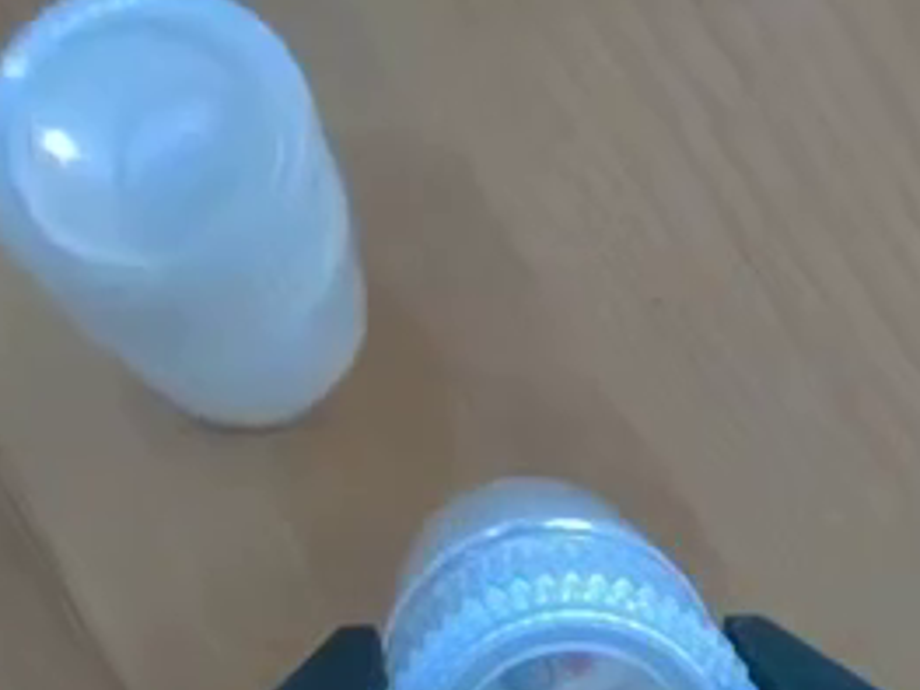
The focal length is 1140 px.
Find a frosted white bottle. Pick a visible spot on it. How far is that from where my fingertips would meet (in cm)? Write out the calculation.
Where the fingertips would meet: at (557, 671), depth ≈ 10.9 cm
Frosted white bottle: at (183, 201), depth ≈ 10.2 cm
Ahead = object depth - fingertip depth = 10.2 - 10.9 = -0.7 cm
Right of the fingertips ≈ -3.4 cm
Down from the fingertips ≈ -4.3 cm
Total distance = sqrt(ahead^2 + right^2 + down^2) = sqrt((-0.7)^2 + (-3.4)^2 + (-4.3)^2) = 5.5 cm
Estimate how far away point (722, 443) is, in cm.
16.0
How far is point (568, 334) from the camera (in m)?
0.161
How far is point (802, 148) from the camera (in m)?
0.165
